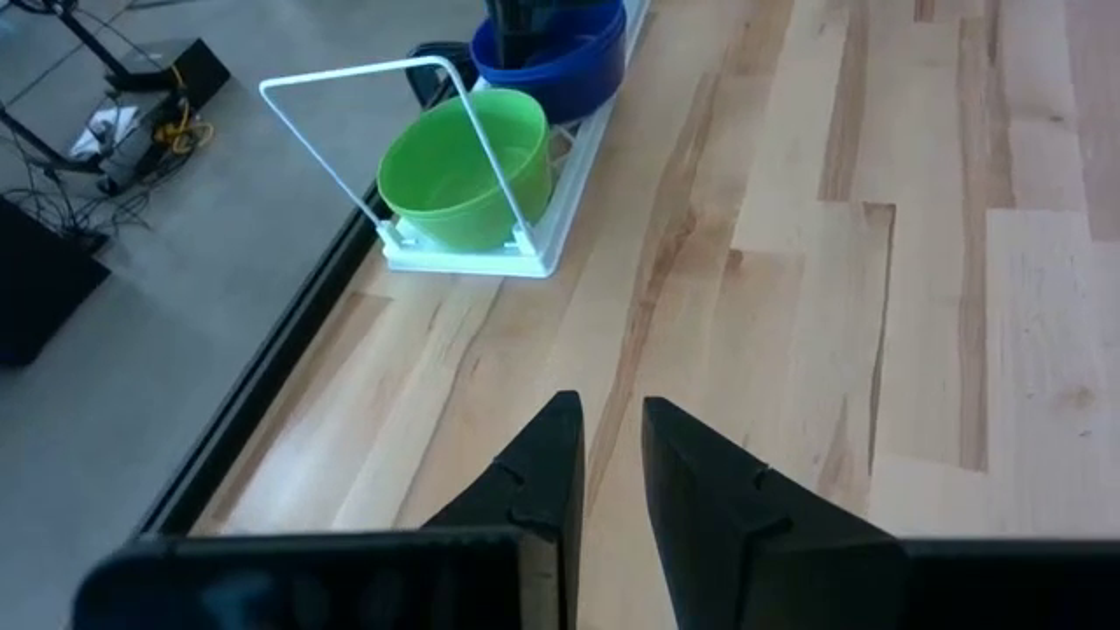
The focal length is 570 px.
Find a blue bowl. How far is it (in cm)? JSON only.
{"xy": [569, 77], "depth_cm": 40.0}
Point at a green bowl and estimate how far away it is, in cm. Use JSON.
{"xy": [438, 182], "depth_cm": 42.4}
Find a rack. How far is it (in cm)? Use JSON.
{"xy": [527, 259], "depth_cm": 37.0}
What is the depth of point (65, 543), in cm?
150.6
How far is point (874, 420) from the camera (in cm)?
26.5
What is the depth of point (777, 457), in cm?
26.9
